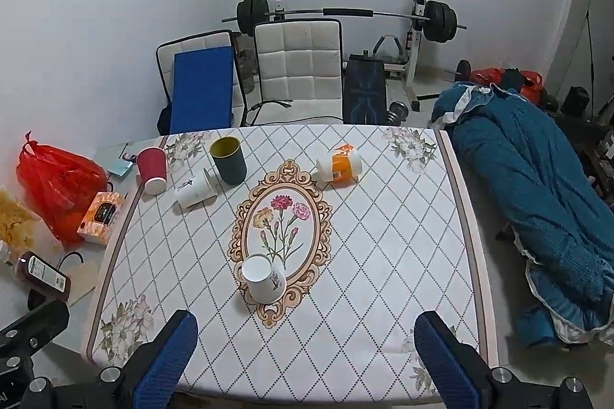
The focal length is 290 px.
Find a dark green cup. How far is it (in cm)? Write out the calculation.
Position in the image: (226, 152)
Endpoints: (215, 165), (243, 157)
Apparent size = sqrt((243 - 215)^2 + (165 - 157)^2) = 29 px
True size ≈ 6.7 cm
Distance = focal length * true size / apparent size = 290 * 6.7 / 29 = 67.0 cm
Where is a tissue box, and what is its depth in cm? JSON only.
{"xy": [95, 229], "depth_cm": 61.1}
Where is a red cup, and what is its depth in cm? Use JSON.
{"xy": [150, 160], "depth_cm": 68.7}
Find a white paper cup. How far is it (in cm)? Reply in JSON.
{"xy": [195, 190], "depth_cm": 64.3}
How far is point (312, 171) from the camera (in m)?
0.714
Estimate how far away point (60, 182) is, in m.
0.585
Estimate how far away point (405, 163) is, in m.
0.712
